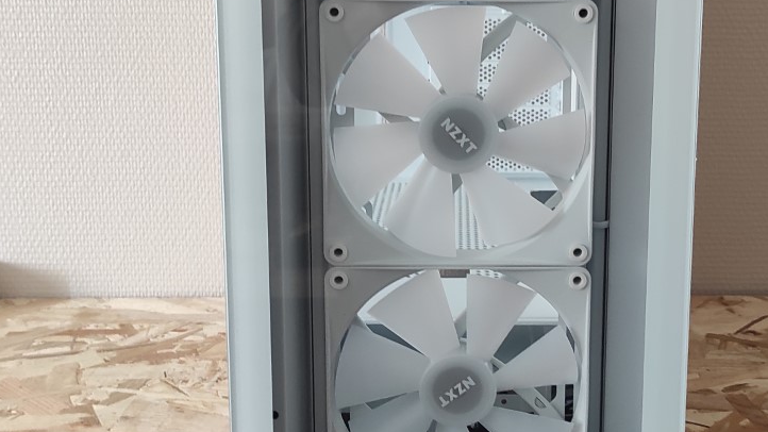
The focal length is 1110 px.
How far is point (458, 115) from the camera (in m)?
0.56
